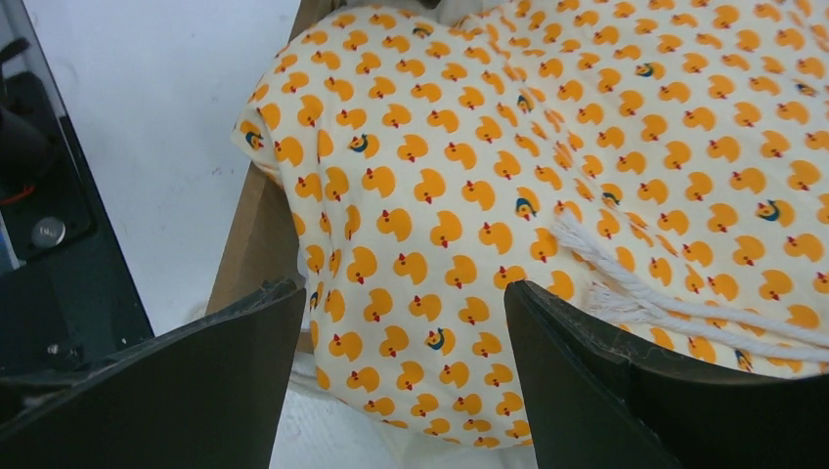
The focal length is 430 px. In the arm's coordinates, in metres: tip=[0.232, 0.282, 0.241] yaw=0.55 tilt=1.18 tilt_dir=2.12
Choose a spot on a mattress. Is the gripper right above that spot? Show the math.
Mattress: at (635, 292)
Going straight down, the gripper lands at: (404, 315)
Error right in the image ~ 0.119 m
Error up in the image ~ 0.009 m
Image right, in the arm's axes = (cos(yaw), sin(yaw)) = (cos(0.55), sin(0.55)) = (0.853, 0.523)
Image up, in the arm's axes = (-sin(yaw), cos(yaw)) = (-0.523, 0.853)
Move = error right * image right + error up * image up = 0.119 * (0.853, 0.523) + 0.009 * (-0.523, 0.853) = (0.097, 0.070) m
Goal = tip + move = (0.232, 0.282) + (0.097, 0.070) = (0.329, 0.352) m
Length of the move = sqrt(0.097**2 + 0.070**2) = 0.120 m
Lined up (within 0.02 m)? 0.120 >= 0.02, so no
